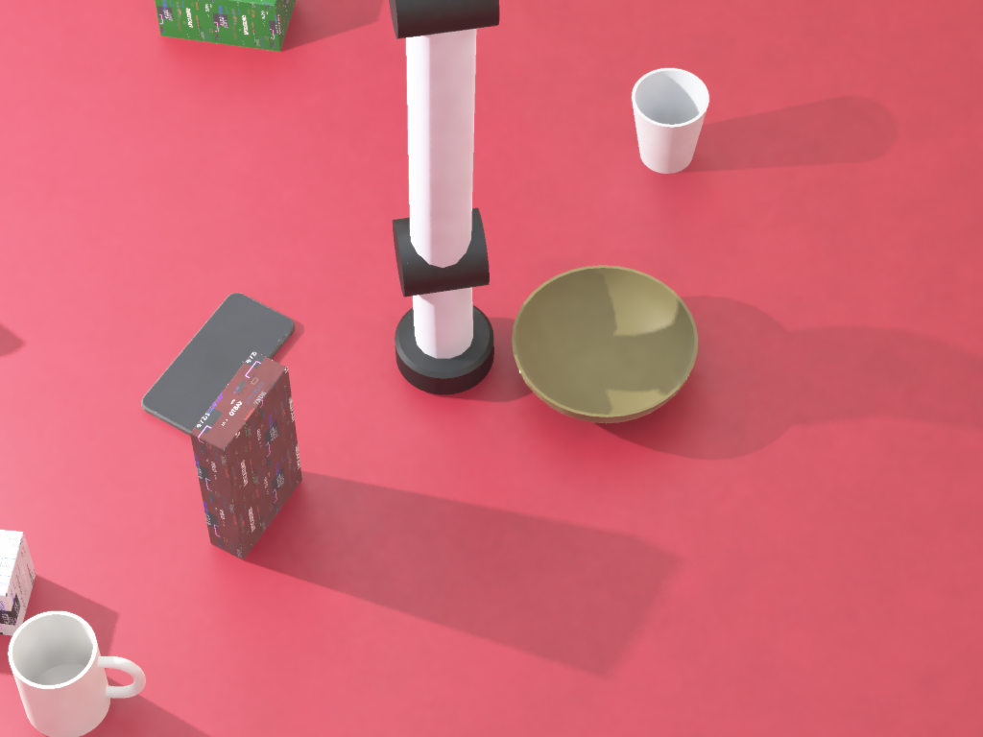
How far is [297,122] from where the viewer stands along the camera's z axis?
8.714 ft

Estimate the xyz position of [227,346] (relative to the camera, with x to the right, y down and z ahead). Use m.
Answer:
(-0.248, -0.020, 2.489)

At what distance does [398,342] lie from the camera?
245.8 centimetres

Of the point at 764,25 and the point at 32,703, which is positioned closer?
the point at 32,703

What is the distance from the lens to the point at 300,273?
2547mm

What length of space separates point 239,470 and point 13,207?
0.484 metres

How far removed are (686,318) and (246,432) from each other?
45.6 cm

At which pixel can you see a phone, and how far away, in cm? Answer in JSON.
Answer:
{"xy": [215, 360], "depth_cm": 248.0}

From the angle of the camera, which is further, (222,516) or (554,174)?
(554,174)

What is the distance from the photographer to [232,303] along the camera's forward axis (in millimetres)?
2518

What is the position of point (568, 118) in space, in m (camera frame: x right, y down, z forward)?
(0.077, -0.251, 2.655)

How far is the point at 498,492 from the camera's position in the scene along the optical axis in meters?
2.404

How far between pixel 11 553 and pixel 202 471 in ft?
0.597

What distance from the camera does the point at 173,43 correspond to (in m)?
2.718

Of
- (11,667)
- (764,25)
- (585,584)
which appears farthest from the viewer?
(764,25)

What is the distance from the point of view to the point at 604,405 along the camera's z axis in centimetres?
245.1

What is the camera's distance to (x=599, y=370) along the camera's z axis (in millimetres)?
2474

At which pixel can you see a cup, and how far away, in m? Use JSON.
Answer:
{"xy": [668, 117], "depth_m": 2.624}

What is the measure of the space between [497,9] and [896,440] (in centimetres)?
68.7
